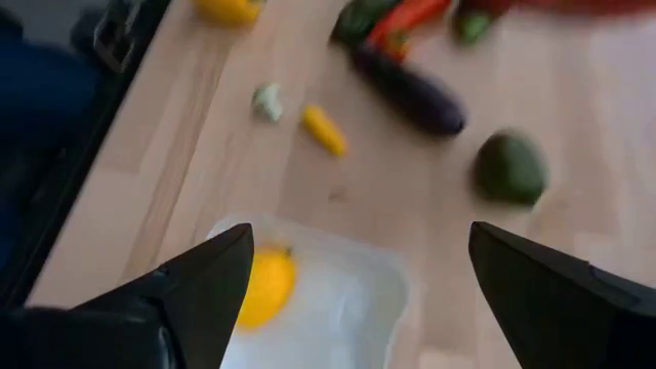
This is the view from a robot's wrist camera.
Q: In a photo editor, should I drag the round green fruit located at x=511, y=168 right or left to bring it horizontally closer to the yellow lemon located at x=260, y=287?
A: left
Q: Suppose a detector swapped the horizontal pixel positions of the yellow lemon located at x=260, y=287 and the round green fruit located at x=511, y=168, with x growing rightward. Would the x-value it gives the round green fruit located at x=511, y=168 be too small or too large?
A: too small
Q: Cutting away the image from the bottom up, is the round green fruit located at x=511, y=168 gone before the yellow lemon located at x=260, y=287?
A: no
